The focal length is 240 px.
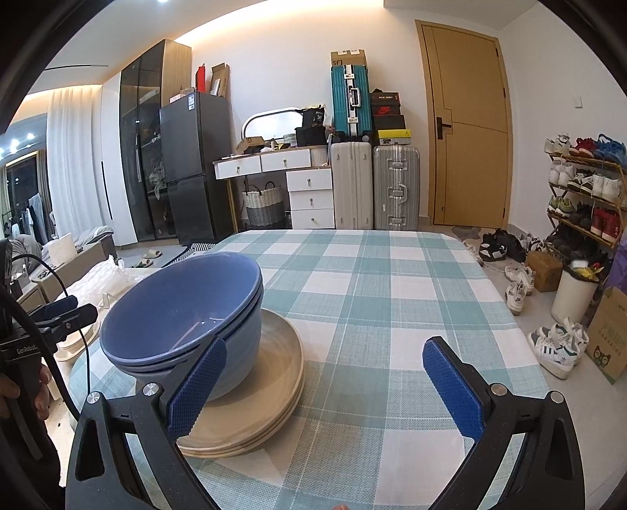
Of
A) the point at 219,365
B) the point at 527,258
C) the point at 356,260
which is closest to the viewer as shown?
the point at 219,365

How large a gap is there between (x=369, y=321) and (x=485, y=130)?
2.70 m

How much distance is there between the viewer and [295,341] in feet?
0.84

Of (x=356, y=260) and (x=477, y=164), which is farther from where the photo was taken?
(x=477, y=164)

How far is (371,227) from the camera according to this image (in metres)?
1.98

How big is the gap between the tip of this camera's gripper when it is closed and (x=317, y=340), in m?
0.20

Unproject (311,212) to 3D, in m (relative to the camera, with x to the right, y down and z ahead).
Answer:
(-0.108, -0.504, 2.017)

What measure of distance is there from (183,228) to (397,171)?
7.146ft

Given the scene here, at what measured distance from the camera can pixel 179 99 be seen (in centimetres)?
156.5

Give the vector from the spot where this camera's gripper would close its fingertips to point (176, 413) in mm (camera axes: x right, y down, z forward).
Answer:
(-48, 9, -73)

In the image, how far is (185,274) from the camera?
0.859 ft

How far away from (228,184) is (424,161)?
78.21 inches

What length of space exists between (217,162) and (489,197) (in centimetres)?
283.1

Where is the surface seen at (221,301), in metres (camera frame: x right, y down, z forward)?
(-0.118, 0.034, 0.258)

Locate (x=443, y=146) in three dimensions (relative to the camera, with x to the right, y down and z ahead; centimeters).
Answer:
(119.9, -127.0, 197.8)

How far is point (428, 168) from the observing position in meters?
2.12

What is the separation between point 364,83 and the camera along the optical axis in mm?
1571

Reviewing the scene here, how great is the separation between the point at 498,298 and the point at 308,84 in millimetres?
2543

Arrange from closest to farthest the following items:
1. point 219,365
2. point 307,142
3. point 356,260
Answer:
point 219,365 → point 356,260 → point 307,142

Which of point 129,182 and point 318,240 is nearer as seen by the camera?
point 318,240

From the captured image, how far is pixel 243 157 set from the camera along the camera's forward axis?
183.1cm

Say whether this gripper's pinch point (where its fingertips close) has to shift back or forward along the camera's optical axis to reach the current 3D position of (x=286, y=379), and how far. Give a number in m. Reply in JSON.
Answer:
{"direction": "forward", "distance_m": 0.105}

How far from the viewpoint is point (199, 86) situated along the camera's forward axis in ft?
5.67

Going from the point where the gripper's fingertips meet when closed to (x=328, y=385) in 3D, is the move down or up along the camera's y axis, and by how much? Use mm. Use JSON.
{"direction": "down", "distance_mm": 92}

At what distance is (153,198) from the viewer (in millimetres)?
2233

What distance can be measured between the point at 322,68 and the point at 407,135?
3.931ft
